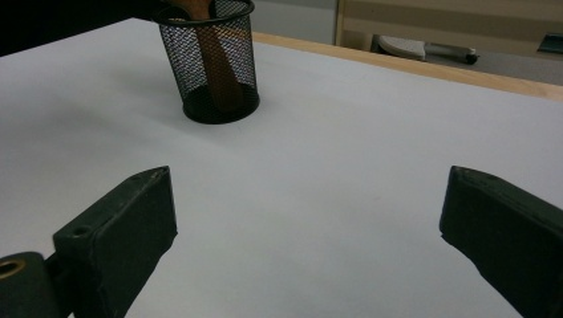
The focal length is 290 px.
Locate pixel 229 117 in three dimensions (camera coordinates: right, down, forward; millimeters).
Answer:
(-51, -41, 286)

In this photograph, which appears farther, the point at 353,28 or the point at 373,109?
the point at 353,28

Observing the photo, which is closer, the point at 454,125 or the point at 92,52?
the point at 454,125

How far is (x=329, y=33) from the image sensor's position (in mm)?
1442

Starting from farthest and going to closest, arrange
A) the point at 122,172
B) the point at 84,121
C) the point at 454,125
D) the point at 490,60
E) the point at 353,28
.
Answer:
the point at 490,60
the point at 353,28
the point at 84,121
the point at 454,125
the point at 122,172

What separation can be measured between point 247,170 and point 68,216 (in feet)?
0.434

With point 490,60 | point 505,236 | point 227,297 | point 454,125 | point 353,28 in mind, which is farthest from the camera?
point 490,60

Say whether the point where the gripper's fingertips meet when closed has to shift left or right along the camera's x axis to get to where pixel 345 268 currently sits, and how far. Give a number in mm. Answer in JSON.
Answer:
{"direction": "right", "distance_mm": 29}

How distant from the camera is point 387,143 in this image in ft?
0.842

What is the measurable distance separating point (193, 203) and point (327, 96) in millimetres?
192

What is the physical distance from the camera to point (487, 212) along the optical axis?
0.075 m

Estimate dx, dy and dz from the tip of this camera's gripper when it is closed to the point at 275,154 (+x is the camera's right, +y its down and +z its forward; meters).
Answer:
(-0.013, -0.010, 0.138)

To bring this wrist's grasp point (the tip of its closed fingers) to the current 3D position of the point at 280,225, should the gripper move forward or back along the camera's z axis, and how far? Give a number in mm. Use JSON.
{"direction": "forward", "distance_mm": 82}

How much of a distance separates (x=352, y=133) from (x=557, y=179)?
6.17 inches

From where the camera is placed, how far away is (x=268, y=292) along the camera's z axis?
16.0cm

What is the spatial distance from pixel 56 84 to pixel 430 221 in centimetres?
45.2

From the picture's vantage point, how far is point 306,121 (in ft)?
0.942

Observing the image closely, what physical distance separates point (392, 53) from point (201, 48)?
185.7 centimetres

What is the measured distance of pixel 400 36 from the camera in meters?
1.324

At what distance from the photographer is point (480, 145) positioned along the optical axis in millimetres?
251

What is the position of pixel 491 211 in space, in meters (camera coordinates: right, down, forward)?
(0.055, 0.014, 0.074)

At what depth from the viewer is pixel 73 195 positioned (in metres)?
0.220

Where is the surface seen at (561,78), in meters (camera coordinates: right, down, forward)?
(1.578, -0.450, 1.620)

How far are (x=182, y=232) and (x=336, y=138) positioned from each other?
15.3 centimetres

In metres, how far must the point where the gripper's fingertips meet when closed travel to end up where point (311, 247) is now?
0.085

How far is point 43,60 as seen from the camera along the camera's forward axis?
43.6 cm

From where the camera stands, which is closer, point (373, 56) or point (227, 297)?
point (227, 297)
